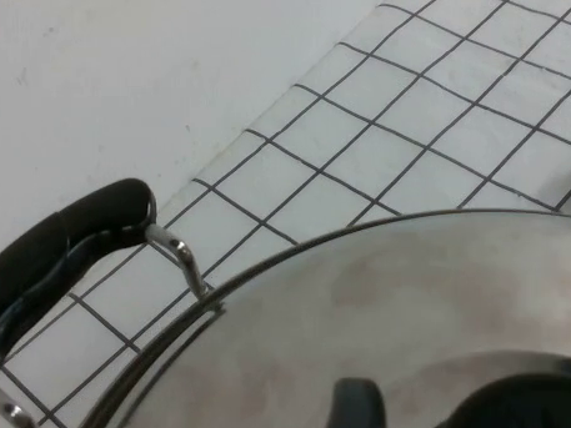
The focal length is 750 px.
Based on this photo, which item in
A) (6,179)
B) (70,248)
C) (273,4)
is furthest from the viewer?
(273,4)

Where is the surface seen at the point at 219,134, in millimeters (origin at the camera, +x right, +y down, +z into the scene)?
(-42, -51, 481)

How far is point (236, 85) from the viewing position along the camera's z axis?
0.473 metres

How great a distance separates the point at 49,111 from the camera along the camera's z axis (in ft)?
1.197

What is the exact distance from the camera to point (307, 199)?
0.464m

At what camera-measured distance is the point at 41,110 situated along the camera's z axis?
0.361 m

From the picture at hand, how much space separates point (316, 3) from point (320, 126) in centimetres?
8.0

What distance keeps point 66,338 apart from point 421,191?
0.727 feet

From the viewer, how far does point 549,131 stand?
466 mm

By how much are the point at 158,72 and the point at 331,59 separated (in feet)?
0.571

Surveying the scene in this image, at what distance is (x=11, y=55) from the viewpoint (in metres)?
0.339

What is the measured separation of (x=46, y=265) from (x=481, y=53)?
0.408m

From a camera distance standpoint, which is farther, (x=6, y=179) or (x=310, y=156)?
(x=310, y=156)

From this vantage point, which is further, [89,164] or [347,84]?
[347,84]

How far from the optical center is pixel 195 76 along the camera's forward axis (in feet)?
1.434

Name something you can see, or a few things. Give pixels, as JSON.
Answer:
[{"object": "lid", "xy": [401, 300]}]

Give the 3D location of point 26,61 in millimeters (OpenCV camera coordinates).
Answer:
(-116, -68, 346)

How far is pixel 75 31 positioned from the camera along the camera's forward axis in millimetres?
361
